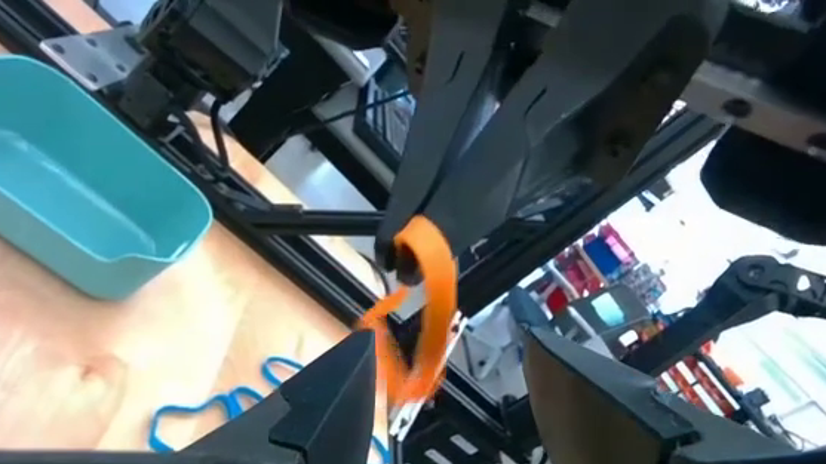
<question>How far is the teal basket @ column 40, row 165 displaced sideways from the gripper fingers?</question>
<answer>left 26.6 centimeters</answer>
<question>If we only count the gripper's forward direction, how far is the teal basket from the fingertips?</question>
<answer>about 24.3 centimeters</answer>
